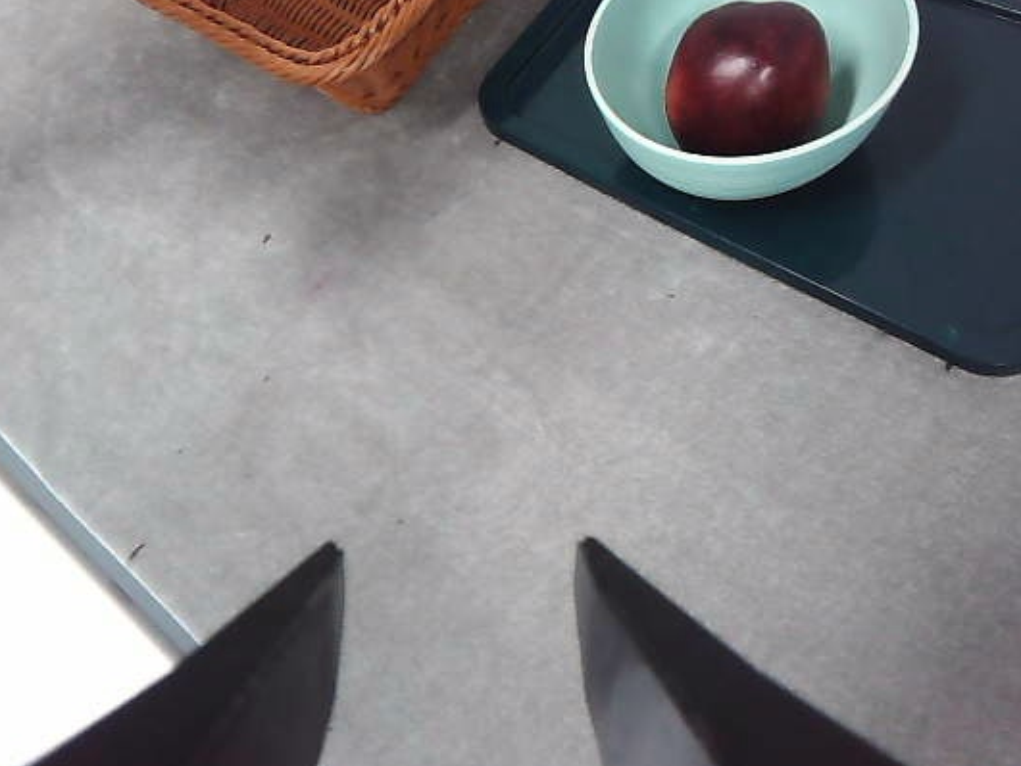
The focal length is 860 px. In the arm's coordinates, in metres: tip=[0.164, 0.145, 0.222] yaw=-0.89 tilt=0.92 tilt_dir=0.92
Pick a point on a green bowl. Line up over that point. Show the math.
Green bowl: pixel (637, 60)
Going straight down, the gripper lands at: (633, 735)
Error right in the image ≈ 0.032 m
Error up in the image ≈ 0.260 m
Image right, in the arm's axes = (cos(yaw), sin(yaw)) = (cos(-0.89), sin(-0.89)) = (0.629, -0.777)
Image up, in the arm's axes = (-sin(yaw), cos(yaw)) = (0.777, 0.629)
Move = error right × image right + error up × image up = 0.032 × (0.629, -0.777) + 0.260 × (0.777, 0.629) = (0.222, 0.139) m
Goal = tip + move = (0.164, 0.145) + (0.222, 0.139) = (0.386, 0.284) m
Length of the move = √(0.222² + 0.139²) = 0.262 m
Lined up to begin with (within 0.02 m)? 0.262 ≥ 0.02, so no
